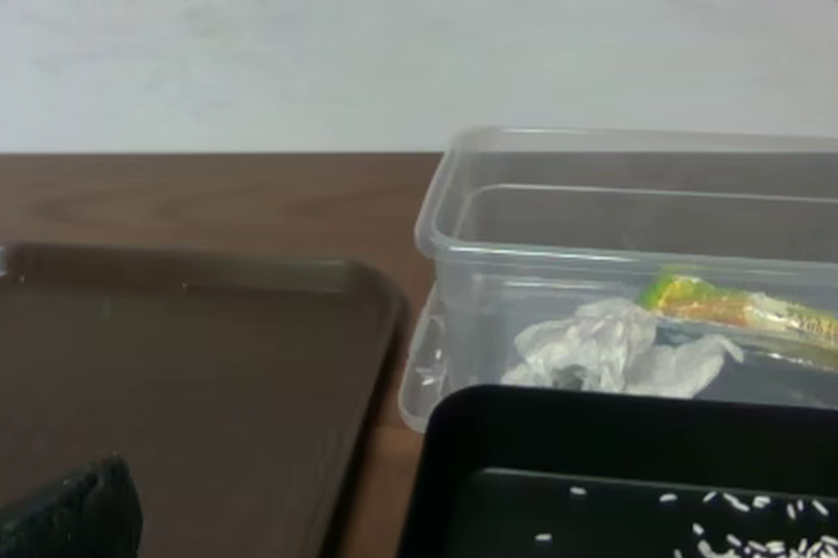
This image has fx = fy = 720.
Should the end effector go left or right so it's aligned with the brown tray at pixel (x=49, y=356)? Left
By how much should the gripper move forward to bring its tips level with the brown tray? 24.9 cm
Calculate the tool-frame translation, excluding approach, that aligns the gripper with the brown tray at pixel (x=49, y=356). Left: 23.0 cm, then down: 13.7 cm
